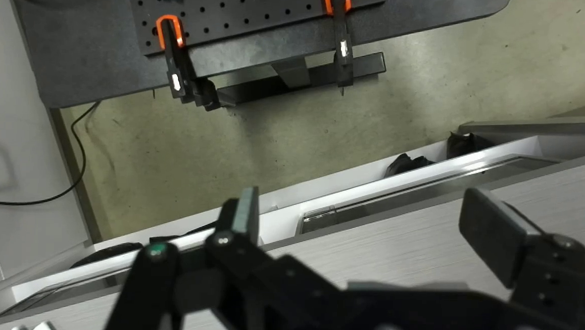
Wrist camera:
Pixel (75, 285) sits 109 cm from the camera.
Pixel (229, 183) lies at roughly 158 cm from the camera.
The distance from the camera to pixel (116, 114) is 161 cm.
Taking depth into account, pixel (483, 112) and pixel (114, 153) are 153 cm apart.
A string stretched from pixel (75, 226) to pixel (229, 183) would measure 64 cm.
